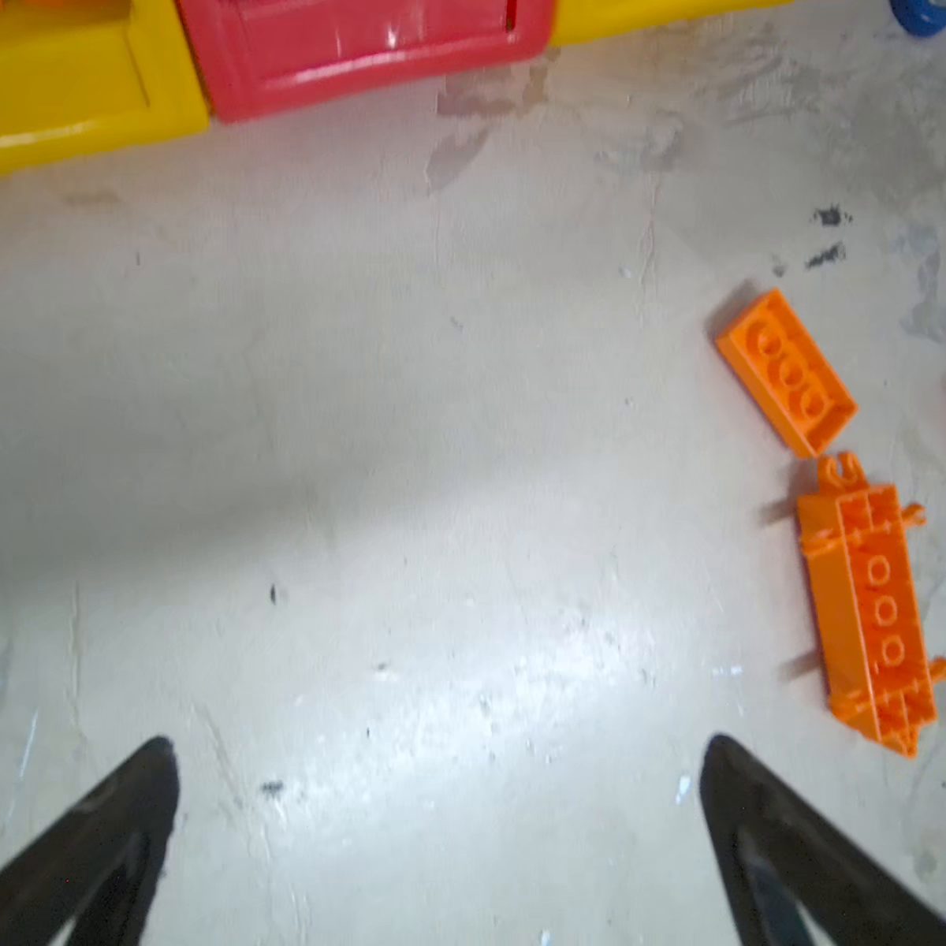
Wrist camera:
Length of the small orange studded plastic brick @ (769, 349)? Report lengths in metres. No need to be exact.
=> About 0.07 m, I think.
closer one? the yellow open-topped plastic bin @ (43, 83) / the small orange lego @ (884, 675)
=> The yellow open-topped plastic bin, by the look of it.
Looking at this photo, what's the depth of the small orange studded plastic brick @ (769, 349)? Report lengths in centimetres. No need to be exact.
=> That's 23 cm.
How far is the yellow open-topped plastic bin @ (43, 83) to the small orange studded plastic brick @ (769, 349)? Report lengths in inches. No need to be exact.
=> Straight line: 11 in.
